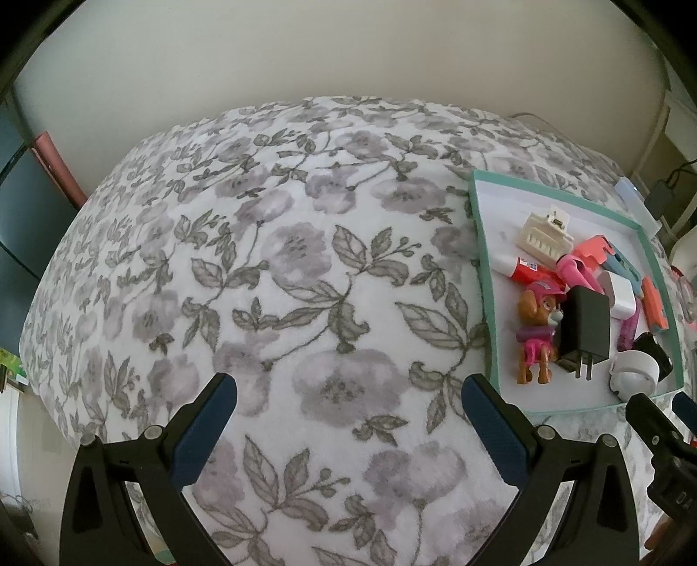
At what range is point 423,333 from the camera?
0.20 m

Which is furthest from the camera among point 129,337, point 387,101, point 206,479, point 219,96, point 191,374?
point 219,96

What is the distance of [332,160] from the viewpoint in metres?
0.30

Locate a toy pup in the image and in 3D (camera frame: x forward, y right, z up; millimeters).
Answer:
[536,335], at (149, 129, -25)

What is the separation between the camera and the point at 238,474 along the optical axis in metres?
0.15

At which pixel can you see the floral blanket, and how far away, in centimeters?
(282,261), 23.8 centimeters

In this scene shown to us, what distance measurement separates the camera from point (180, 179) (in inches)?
13.46

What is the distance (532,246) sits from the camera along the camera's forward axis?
20.6 centimetres

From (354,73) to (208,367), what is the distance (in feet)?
1.81

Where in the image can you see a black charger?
[581, 328]

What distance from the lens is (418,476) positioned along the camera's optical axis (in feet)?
0.48

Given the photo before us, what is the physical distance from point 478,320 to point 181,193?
0.41 metres

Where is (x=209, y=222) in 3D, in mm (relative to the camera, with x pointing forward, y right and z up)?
(276, -162, 90)

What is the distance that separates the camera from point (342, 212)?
258mm

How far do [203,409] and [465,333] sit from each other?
7.15 inches

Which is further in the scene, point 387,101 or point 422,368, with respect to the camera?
point 387,101

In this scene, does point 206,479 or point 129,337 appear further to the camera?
point 129,337

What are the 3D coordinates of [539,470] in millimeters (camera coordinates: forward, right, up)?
(45, 50, -45)

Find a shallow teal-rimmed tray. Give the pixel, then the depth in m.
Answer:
(484, 244), 0.193 m

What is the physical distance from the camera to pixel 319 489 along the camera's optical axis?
0.15 metres

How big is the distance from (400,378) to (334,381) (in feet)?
0.16
